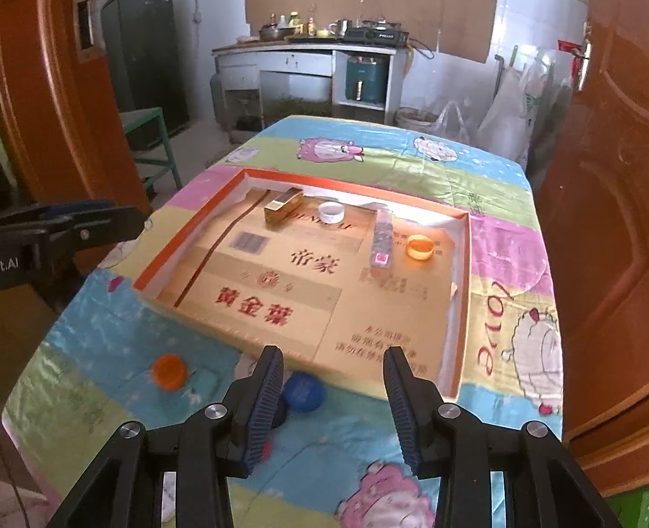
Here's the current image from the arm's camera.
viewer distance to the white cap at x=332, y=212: 13.9 inches.
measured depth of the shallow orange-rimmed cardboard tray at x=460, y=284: 10.6 inches.
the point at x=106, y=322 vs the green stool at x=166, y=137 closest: The point at x=106, y=322.
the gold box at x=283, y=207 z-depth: 13.6 inches.
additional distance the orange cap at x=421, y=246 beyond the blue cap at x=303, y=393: 4.3 inches.
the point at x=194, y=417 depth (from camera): 2.8 inches.
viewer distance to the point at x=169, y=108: 87.1 inches.
